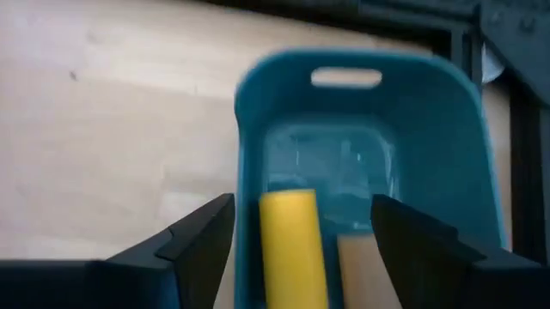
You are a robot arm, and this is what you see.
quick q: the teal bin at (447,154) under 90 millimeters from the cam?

No.

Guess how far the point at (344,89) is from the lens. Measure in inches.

5.5

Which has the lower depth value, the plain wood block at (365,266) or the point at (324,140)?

plain wood block at (365,266)

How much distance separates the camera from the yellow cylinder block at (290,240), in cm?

12.6

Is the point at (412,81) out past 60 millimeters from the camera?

Yes.

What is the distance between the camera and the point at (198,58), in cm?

17.3

